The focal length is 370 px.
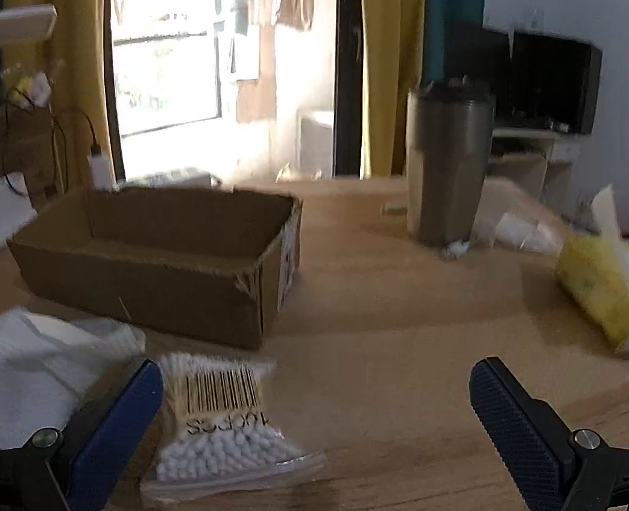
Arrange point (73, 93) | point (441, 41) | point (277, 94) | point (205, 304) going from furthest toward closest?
1. point (277, 94)
2. point (441, 41)
3. point (73, 93)
4. point (205, 304)

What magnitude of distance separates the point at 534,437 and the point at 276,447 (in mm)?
120

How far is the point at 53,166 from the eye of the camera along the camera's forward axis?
1.593ft

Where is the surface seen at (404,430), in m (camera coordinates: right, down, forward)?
(0.051, 0.099, 0.191)

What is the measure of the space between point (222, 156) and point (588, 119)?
2049 mm

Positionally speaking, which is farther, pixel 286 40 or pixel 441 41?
pixel 286 40

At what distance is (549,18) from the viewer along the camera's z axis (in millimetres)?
1346

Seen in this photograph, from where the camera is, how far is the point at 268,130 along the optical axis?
2.11 meters

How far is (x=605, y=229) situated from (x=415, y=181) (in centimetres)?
19.3

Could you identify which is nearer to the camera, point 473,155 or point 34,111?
point 473,155

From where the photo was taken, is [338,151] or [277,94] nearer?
[338,151]

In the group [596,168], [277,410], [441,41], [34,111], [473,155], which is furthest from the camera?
[596,168]

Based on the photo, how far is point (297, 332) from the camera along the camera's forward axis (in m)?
0.27

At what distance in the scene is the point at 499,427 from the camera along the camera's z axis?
83 mm

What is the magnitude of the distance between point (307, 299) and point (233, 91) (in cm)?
199.2

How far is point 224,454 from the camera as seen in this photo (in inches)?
5.75

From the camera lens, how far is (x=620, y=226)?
1.46 meters

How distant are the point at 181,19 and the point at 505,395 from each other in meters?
1.98

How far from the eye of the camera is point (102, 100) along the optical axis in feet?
1.85

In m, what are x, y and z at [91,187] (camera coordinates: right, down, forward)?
(-0.244, -0.073, 0.351)

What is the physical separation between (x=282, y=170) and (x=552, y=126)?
5.213 ft

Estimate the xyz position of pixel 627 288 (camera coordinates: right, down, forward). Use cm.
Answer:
(23.1, 2.5, 20.2)

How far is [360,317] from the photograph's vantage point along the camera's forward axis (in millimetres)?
281
